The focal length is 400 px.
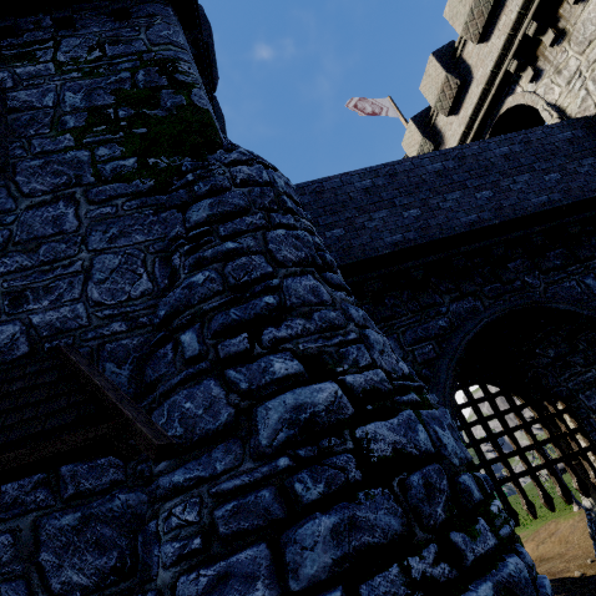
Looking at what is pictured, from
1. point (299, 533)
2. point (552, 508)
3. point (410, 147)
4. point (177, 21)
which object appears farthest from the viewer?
point (410, 147)

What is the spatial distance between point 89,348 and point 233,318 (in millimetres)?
1744

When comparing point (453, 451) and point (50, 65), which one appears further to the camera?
point (50, 65)

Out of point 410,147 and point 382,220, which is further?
point 410,147

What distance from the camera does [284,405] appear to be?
11.5 ft

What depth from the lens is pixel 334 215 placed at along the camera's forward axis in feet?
30.4

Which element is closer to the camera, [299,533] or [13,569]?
[299,533]

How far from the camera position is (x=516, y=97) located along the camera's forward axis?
13.3 metres

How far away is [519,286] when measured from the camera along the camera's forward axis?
9059mm

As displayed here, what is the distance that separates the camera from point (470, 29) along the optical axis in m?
13.4

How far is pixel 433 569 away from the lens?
2.84m

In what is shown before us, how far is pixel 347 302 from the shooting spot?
4.93 meters

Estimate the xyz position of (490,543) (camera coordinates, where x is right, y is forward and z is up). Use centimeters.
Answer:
(159, 318, -203)

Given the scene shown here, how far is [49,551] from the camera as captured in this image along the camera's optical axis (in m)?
3.42

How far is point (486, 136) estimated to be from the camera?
1485cm

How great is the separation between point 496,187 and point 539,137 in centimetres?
230

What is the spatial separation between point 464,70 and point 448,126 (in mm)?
1940

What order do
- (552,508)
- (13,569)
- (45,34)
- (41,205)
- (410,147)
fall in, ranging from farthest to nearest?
(410,147)
(552,508)
(45,34)
(41,205)
(13,569)

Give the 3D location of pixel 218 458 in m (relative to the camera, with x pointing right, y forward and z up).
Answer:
(-0.70, 3.37, -1.41)

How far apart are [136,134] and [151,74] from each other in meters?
1.46

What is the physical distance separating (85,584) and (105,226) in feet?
13.5

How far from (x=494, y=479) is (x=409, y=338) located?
462 cm

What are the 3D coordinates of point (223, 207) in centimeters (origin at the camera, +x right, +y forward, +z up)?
(-100, 542, 118)
